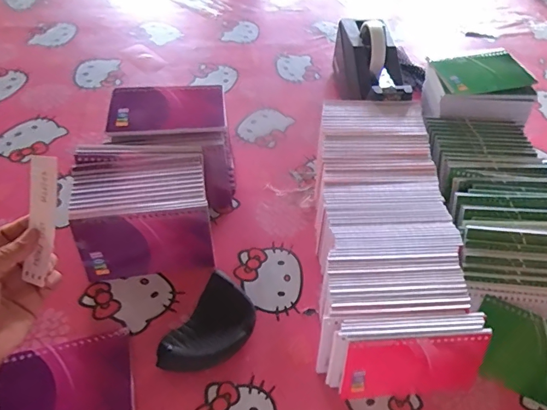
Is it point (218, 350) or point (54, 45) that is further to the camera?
point (54, 45)

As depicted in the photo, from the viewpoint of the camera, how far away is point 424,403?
39.2 centimetres

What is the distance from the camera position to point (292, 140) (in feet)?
1.988

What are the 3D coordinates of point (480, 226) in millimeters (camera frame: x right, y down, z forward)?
(228, 24, 441)

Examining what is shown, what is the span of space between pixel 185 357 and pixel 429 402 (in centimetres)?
23.7

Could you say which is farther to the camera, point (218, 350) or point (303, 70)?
point (303, 70)

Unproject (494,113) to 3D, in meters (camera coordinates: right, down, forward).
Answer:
(0.308, -0.127, 0.555)

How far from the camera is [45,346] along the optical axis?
41.4 cm

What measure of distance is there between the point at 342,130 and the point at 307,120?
148 millimetres

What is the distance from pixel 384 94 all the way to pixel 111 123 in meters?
0.334

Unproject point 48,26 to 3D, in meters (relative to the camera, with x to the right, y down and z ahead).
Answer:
(-0.392, -0.313, 0.761)

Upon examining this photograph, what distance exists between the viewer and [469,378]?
0.385m

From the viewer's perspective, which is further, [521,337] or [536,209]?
[521,337]

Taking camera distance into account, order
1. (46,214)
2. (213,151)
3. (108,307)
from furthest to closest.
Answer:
(213,151) → (108,307) → (46,214)

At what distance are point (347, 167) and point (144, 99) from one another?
258mm

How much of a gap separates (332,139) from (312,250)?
134mm

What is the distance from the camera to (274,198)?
544 millimetres

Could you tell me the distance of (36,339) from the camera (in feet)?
1.391

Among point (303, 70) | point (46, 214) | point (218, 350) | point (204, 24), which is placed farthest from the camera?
point (204, 24)

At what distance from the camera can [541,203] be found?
1.507 feet

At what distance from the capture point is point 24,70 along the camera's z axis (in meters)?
0.681

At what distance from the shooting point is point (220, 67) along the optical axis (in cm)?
70.7

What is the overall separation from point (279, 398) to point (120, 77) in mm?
540
